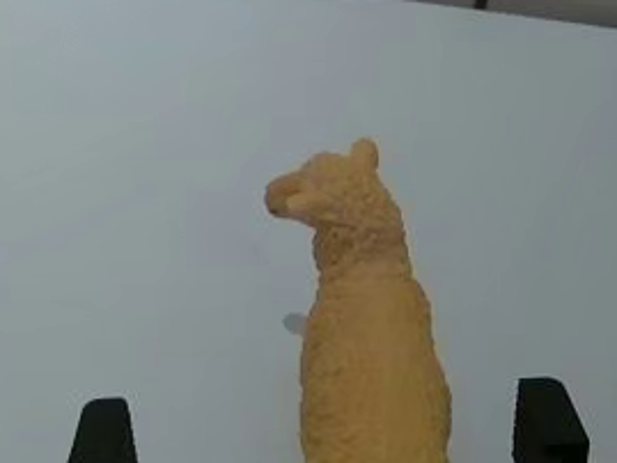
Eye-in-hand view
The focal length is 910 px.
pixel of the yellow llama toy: (368, 379)
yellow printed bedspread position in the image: no yellow printed bedspread visible
